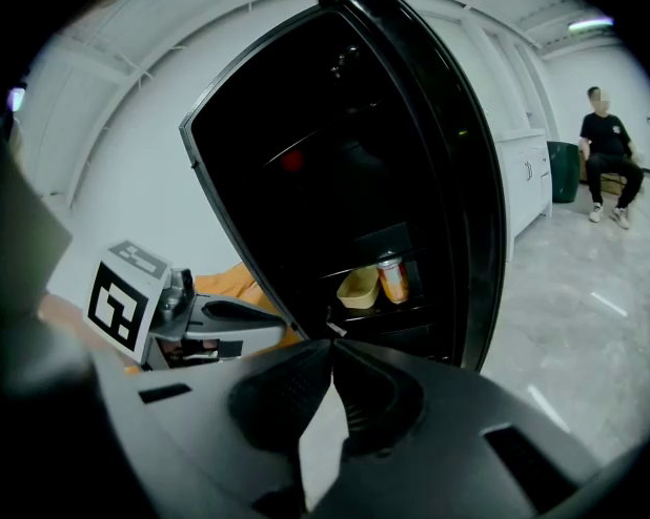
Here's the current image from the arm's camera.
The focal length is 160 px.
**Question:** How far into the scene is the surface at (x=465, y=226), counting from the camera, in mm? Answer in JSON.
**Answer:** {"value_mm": 139}

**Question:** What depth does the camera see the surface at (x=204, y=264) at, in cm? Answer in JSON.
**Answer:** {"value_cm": 103.8}

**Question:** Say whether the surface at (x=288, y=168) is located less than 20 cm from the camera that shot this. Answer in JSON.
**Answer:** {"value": false}

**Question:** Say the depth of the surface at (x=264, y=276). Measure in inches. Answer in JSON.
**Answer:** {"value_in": 11.7}

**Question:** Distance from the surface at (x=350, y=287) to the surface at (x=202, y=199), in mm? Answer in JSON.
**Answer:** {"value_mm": 1095}

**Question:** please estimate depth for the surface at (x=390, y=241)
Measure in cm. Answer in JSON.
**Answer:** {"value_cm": 49.3}

